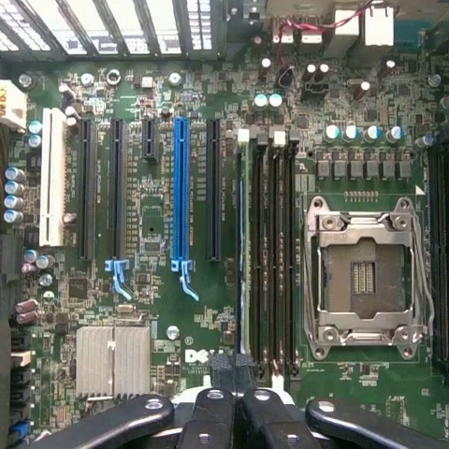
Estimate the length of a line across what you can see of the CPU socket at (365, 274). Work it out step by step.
Real size ≈ 8.4 cm
Opposite edges: (365, 213), (366, 346)
Apparent size = √((366 − 365)² + (346 − 213)²) = 133 px
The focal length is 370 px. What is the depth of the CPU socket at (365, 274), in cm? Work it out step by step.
Depth = focal length × real size / apparent size = 370 × 8.4 / 133 = 23.4 cm
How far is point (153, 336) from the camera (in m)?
0.236
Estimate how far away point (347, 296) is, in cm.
23.3
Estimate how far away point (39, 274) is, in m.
0.239
